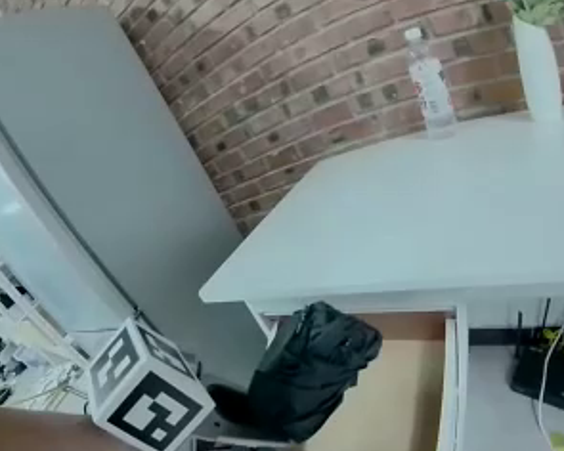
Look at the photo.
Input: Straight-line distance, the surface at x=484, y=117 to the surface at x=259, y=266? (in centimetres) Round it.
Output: 64
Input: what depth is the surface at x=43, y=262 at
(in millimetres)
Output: 563
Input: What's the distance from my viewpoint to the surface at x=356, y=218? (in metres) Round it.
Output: 0.41
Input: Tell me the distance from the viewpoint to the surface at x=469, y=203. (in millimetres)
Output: 319
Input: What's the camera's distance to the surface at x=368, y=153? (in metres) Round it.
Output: 0.71
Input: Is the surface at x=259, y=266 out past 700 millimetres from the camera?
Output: no
